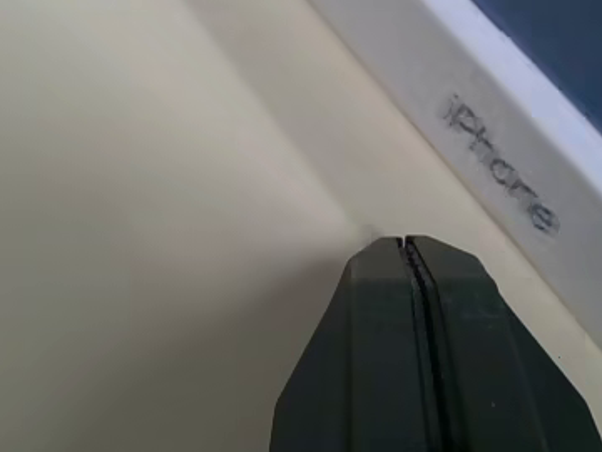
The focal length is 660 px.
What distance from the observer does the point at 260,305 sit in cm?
9.7

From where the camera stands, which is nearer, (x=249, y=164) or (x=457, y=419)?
(x=457, y=419)

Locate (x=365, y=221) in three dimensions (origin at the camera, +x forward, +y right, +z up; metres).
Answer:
(0.106, 0.011, 0.001)

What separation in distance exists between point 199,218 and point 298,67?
0.03 metres

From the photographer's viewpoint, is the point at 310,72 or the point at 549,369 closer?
the point at 549,369

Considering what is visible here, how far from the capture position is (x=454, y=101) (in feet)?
0.34

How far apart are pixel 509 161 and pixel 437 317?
3.9 centimetres

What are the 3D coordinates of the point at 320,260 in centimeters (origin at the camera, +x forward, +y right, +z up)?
(10.2, 0.3, -0.5)

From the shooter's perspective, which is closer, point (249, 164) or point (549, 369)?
point (549, 369)

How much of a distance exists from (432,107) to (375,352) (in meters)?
0.06

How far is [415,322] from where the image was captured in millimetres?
71

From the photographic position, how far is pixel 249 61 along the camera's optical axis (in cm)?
11.6

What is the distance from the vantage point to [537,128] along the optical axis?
9.0 cm

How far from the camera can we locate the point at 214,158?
107mm

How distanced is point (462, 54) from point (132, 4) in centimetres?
5.9

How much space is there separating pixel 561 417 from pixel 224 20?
0.09 m

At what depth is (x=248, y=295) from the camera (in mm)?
98

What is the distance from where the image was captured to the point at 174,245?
99mm

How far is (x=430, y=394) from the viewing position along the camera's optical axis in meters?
0.06

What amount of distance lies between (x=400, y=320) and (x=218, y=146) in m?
0.05

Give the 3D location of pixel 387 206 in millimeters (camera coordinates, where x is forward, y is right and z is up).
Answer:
(108, 14, 3)
